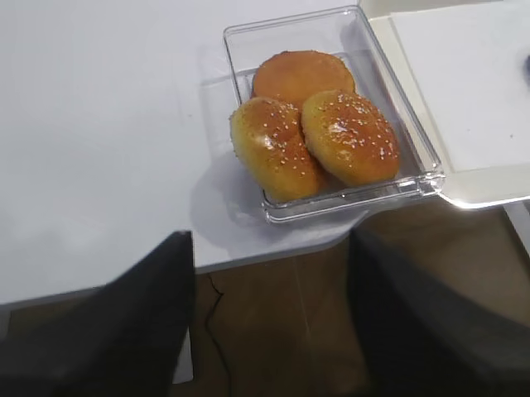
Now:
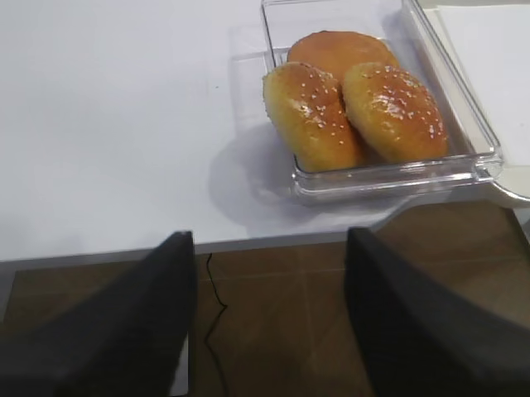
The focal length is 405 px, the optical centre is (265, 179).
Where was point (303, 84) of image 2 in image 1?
[265, 125]
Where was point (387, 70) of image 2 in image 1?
[340, 100]
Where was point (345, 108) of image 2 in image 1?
[305, 140]
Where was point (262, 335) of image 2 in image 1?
[259, 316]
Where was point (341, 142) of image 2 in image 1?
[303, 173]
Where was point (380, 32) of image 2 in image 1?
[338, 45]
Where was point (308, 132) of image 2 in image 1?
[272, 169]
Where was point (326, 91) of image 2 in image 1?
[287, 127]
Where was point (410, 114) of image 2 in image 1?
[361, 142]
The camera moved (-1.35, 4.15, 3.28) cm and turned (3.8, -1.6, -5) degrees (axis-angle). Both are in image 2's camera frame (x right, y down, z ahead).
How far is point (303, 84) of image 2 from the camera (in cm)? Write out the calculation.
Match in image 1: (265, 125)
Lens distortion: small
Corrected for the turn = (265, 125) rotated by (-3.8, 1.6, 5) degrees = (280, 153)
Disparity in y = 153 - 84 = 69 px
Pixels from centre = 153 - 179 = -26 px
Depth = (focal length * move down - pixels from centre * move ahead) / disparity = (405 * 4.15 - (-26) * 3.28) / 69 = (1680.75 - (-85.28)) / 69 = 1766.03 / 69 = 25.6 cm
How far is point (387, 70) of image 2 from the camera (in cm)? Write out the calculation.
Match in image 1: (340, 100)
Lens distortion: small
Corrected for the turn = (340, 100) rotated by (-3.8, 1.6, 5) degrees = (356, 134)
Disparity in y = 134 - 70 = 64 px
Pixels from centre = 134 - 179 = -45 px
Depth = (focal length * move down - pixels from centre * move ahead) / disparity = (405 * 4.15 - (-45) * 3.28) / 64 = (1680.75 - (-147.6)) / 64 = 1828.35 / 64 = 28.6 cm
